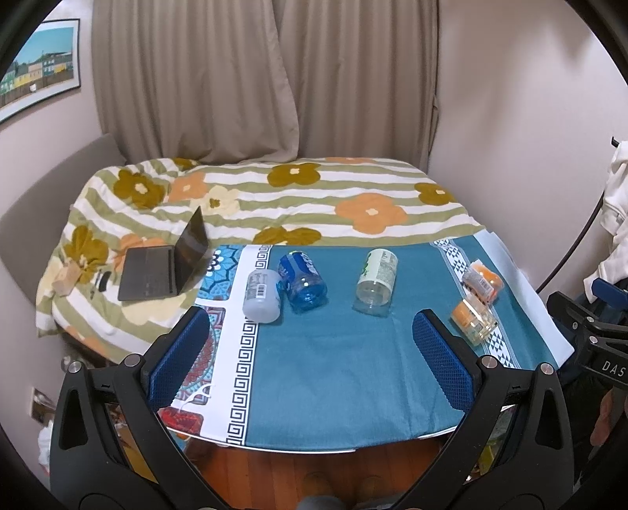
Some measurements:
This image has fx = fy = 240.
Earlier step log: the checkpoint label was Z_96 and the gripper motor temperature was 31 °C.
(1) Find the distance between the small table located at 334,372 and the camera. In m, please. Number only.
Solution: 0.320
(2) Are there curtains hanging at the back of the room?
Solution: Yes, long beige-grey curtains hang at the back.
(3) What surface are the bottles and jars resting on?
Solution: They are on a table with a mostly blue patterned covering.
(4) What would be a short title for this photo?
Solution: Gripper view of a bedroom table
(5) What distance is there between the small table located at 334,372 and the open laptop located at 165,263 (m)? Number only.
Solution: 0.730
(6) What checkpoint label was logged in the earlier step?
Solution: The checkpoint label logged was Z_96.
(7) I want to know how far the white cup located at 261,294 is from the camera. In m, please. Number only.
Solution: 0.362
